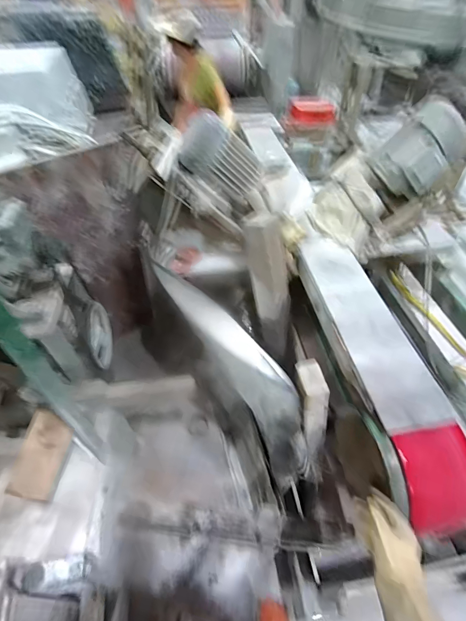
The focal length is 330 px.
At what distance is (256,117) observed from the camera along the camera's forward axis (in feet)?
6.401

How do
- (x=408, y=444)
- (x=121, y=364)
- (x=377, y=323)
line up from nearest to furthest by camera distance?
(x=408, y=444)
(x=377, y=323)
(x=121, y=364)

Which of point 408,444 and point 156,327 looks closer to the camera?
point 408,444

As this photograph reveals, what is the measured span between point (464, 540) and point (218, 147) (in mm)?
1117

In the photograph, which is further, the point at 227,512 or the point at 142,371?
the point at 142,371

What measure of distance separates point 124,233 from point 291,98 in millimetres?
1472

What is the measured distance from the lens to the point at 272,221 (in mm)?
882

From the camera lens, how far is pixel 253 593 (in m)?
1.043

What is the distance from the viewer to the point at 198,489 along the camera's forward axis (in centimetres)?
130.3

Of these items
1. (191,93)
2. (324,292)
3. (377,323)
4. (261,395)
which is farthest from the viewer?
(191,93)

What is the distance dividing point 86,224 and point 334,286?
89.0 cm

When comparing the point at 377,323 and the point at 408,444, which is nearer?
the point at 408,444

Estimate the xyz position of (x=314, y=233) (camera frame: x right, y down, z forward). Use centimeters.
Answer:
(25.2, -23.7, 100.6)

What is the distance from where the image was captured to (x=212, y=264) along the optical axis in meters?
1.054

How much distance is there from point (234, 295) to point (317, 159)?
131.8 cm

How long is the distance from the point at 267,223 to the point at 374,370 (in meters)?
0.459

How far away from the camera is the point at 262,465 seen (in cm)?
113.5

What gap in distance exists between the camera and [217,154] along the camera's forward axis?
2.785 ft

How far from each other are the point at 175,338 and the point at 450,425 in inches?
47.58

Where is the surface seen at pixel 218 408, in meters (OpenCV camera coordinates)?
(-0.061, 0.423, 1.444)

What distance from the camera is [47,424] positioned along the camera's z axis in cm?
90.9

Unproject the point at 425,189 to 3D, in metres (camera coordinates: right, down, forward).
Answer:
(0.559, -0.352, 0.936)

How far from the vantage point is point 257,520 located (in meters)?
0.881
